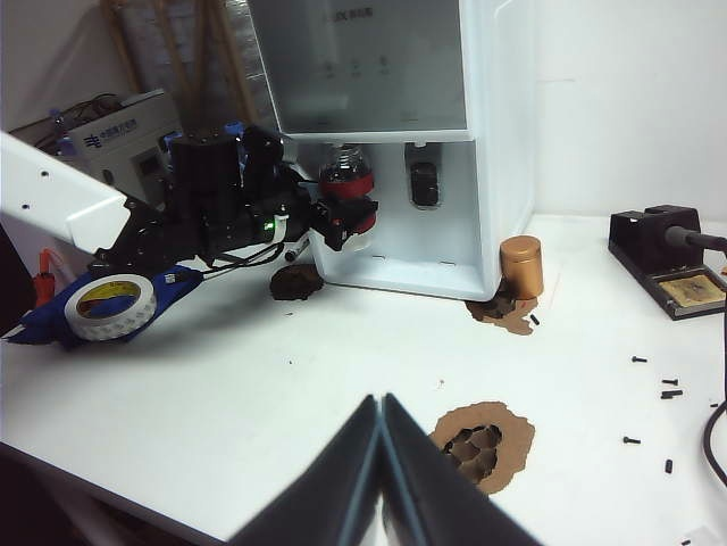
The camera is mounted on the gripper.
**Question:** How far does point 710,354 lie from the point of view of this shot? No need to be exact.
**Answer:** 505 mm

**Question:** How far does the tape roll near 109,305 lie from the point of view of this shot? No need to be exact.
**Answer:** 718 mm

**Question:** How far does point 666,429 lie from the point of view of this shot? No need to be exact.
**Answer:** 444 mm

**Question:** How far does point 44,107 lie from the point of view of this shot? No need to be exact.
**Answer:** 2053 mm

